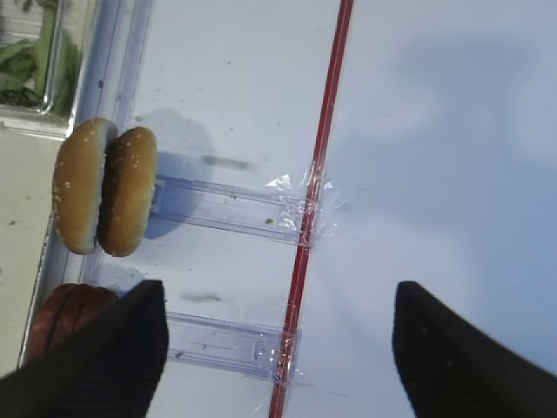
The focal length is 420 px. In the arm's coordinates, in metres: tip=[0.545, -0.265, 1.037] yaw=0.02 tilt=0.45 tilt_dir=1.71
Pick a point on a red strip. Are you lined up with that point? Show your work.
Red strip: pixel (322, 141)
Spot straight below the gripper: (294, 256)
Offset right in the image ≈ 0.023 m
Offset up in the image ≈ 0.095 m
Image right, in the arm's axes = (cos(yaw), sin(yaw)) = (cos(0.02), sin(0.02)) = (1.000, 0.020)
Image up, in the arm's axes = (-sin(yaw), cos(yaw)) = (-0.020, 1.000)
Move = offset right × image right + offset up × image up = 0.023 × (1.000, 0.020) + 0.095 × (-0.020, 1.000) = (0.021, 0.095) m
Goal = tip + move = (0.545, -0.265) + (0.021, 0.095) = (0.566, -0.170) m
Length of the move = √(0.021² + 0.095²) = 0.097 m
Lined up (within 0.02 m)? 0.097 ≥ 0.02, so no
